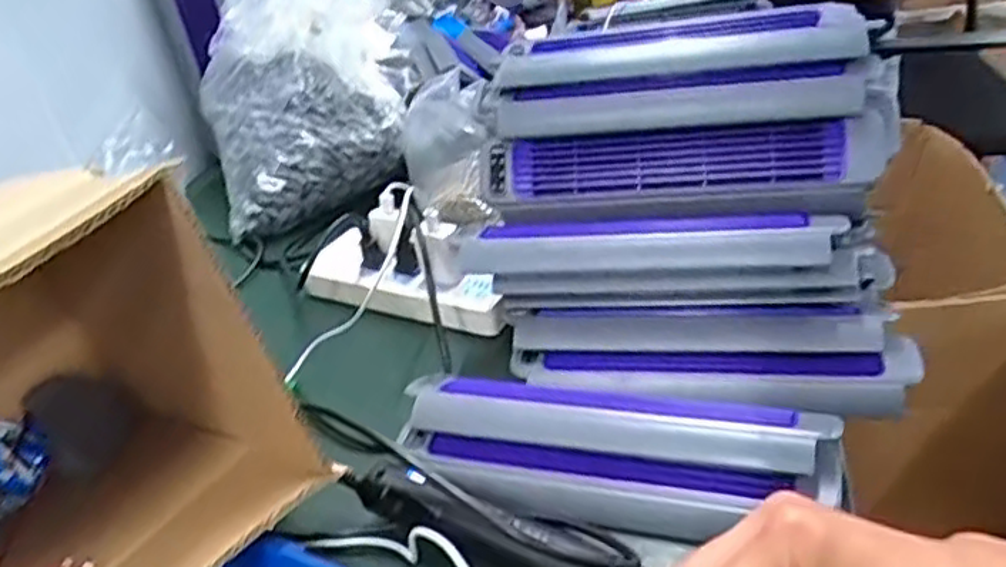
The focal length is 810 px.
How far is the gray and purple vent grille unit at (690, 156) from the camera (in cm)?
63.5
